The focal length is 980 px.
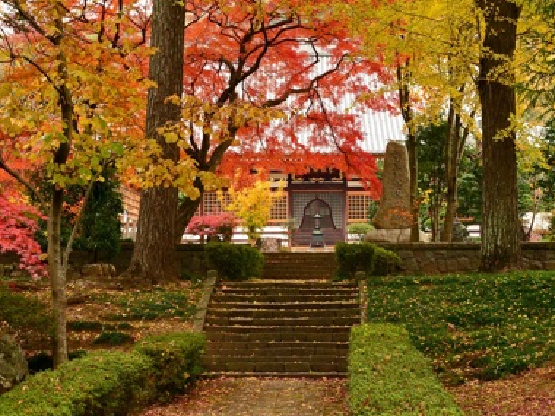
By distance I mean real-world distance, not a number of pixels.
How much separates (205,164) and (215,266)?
76.7 inches

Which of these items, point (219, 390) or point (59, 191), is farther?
point (219, 390)

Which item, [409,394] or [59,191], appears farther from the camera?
[59,191]

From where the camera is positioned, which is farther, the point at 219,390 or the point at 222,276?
the point at 222,276

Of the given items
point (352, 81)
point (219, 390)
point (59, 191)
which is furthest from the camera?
point (352, 81)

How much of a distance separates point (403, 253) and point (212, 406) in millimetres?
7540

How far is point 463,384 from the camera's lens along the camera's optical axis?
11.6 metres

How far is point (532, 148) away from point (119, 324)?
8.80 meters

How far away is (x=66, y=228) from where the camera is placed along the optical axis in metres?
17.6

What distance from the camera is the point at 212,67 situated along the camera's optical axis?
20343 millimetres

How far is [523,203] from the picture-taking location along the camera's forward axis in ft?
96.6

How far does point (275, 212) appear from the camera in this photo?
30.2 meters

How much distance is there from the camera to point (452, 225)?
22.3 meters

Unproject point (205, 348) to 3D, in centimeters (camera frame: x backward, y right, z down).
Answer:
(-1366, -97, 188)

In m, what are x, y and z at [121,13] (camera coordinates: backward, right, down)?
(-10.91, -1.74, -2.18)

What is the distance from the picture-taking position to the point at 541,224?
1726 inches

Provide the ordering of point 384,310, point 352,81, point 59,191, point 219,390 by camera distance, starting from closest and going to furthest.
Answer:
point 59,191 < point 219,390 < point 384,310 < point 352,81

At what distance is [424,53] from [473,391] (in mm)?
6400

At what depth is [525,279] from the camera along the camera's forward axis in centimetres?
1507

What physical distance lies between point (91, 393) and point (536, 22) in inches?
384

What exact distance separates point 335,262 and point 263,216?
466 cm

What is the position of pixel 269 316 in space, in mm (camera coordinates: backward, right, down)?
(-15481, -109, 1649)

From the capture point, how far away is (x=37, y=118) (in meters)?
9.77
